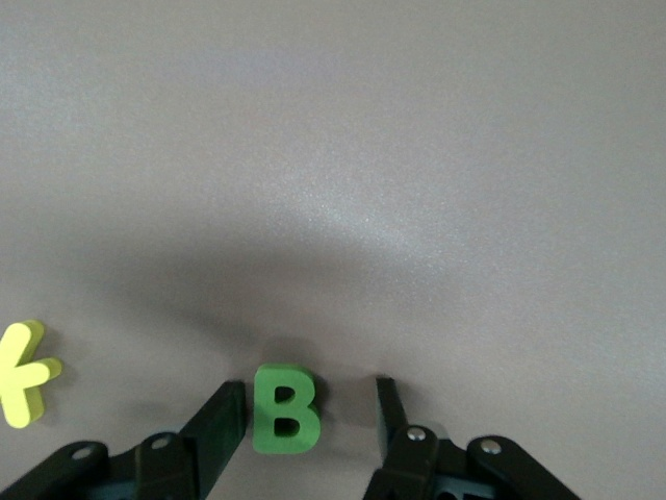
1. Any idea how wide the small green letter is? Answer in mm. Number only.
22
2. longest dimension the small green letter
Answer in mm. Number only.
32
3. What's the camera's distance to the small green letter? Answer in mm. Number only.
148
